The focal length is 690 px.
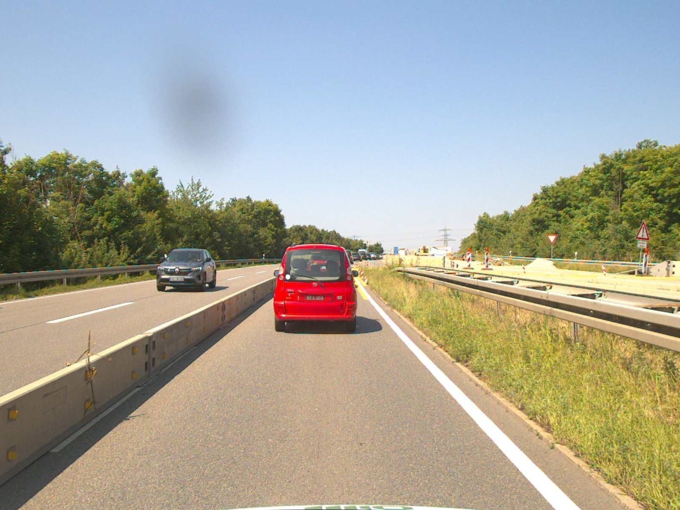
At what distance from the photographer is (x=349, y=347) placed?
1127cm

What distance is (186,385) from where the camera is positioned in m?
7.92

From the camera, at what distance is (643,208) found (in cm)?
5847

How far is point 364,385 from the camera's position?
7991 mm

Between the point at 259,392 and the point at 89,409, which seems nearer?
the point at 89,409

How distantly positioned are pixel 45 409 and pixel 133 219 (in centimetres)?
4240

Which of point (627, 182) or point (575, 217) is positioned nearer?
point (627, 182)

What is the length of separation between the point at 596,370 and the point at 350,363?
3.42 meters

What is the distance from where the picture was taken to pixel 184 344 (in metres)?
10.0

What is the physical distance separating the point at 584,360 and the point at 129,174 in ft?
175

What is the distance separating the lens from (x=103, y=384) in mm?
6424

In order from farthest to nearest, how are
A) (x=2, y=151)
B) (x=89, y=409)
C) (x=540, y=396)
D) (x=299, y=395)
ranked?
(x=2, y=151) > (x=299, y=395) > (x=540, y=396) > (x=89, y=409)

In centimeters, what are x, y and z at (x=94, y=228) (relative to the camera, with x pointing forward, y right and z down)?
(4406, -1587, -167)

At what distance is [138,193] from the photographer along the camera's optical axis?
179ft

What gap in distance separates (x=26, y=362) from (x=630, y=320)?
771 centimetres

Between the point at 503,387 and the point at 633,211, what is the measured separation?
5759 centimetres

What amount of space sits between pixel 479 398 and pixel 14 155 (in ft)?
110

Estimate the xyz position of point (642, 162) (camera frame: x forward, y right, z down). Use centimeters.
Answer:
(6629, 2886, -842)

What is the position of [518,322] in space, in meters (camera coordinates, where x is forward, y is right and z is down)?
(10.04, 2.59, 0.94)

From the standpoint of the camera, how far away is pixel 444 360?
9977mm

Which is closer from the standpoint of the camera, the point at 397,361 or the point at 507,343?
the point at 507,343

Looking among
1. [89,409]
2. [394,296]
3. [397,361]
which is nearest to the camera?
[89,409]

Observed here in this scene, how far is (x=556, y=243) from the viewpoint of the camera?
72.0 meters
